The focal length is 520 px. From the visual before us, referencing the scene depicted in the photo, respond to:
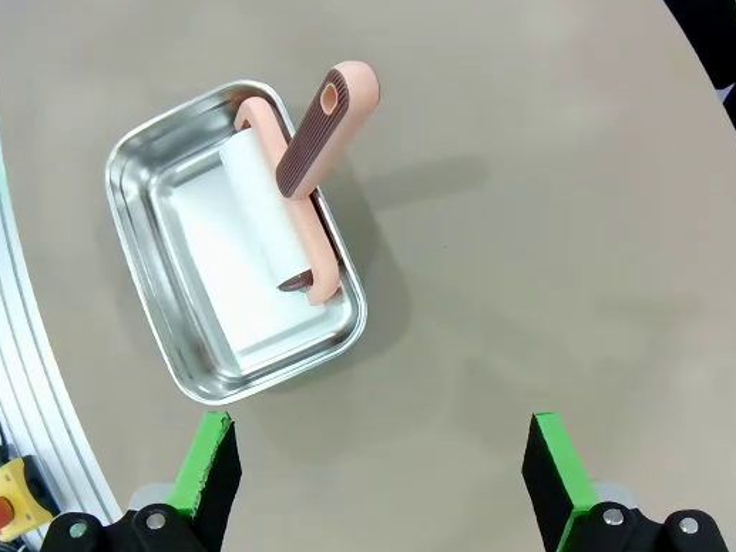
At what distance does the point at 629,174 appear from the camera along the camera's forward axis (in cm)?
35.6

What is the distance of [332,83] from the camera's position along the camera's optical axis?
0.688 ft

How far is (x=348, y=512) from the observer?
33.9 centimetres

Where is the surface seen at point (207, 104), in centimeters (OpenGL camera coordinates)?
(-10.5, 11.1, -31.4)

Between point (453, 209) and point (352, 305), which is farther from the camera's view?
point (453, 209)

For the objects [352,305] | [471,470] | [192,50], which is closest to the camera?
[352,305]

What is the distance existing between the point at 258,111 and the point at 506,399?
0.827 feet

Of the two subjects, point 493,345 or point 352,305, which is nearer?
point 352,305

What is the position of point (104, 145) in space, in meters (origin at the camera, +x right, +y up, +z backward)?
(-0.209, 0.104, -0.366)

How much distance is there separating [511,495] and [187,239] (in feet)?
0.97

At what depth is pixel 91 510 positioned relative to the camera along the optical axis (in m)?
0.49

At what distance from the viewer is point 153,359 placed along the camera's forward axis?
1.151ft

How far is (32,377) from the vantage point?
1.641ft

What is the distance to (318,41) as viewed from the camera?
14.54 inches

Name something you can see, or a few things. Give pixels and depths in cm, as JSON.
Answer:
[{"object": "pan", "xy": [134, 179], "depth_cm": 33.4}]

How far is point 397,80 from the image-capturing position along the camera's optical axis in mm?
365

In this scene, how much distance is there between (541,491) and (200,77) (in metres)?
0.37

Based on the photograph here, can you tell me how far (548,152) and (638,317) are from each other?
14.0 cm
